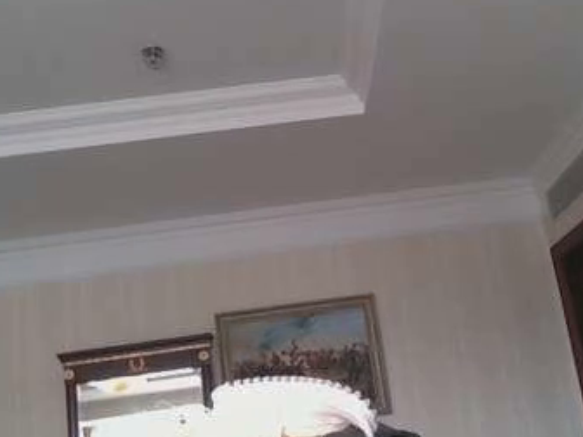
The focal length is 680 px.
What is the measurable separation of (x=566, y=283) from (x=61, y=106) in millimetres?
2460

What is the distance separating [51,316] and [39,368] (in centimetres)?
26.6

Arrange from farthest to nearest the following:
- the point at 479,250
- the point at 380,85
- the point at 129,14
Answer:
the point at 479,250 > the point at 380,85 > the point at 129,14

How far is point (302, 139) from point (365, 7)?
2.582 ft

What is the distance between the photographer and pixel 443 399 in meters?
3.27

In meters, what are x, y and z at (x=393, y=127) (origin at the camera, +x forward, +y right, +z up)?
(2.869, 0.427, 0.378)

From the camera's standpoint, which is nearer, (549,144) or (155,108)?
(155,108)

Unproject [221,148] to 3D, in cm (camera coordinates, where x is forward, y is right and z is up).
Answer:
(286.0, -28.4, 28.4)

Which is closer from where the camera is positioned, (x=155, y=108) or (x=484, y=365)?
(x=155, y=108)

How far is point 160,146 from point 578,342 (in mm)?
2185

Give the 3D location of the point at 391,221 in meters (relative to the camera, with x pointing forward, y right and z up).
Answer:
(3.594, 0.531, -0.016)

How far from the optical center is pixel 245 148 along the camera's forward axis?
9.479 feet

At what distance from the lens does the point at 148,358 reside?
3311 millimetres

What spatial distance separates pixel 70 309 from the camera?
3.48 meters

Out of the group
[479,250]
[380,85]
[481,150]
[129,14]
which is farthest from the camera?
[479,250]

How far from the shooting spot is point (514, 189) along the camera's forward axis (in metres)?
3.63

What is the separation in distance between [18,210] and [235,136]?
3.723 ft

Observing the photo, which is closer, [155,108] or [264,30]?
[264,30]

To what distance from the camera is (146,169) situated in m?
2.95

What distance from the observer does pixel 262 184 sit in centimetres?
328.8

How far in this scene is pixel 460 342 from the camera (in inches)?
132.35

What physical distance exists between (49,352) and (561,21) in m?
2.73

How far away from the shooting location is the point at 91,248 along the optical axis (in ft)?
11.76
